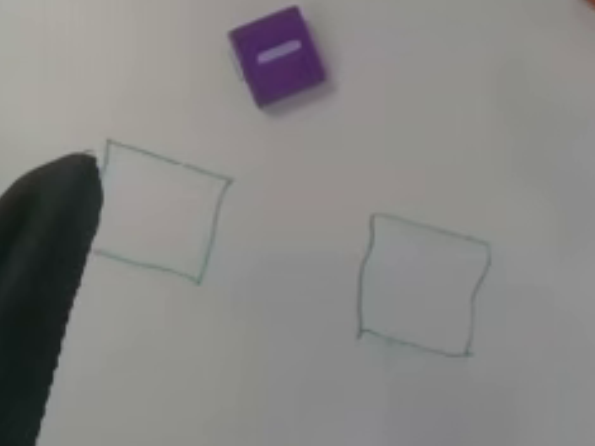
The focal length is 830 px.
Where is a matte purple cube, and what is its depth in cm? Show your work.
Pixel: (279, 62)
Endpoints: (262, 18), (293, 95)
Apparent size = √((293 - 262)² + (95 - 18)²) = 83 px
Real size ≈ 3.2 cm
Depth = focal length × real size / apparent size = 830 × 3.2 / 83 = 32.0 cm
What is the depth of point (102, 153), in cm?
32.9
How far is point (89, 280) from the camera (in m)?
0.328
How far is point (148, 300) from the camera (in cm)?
32.8
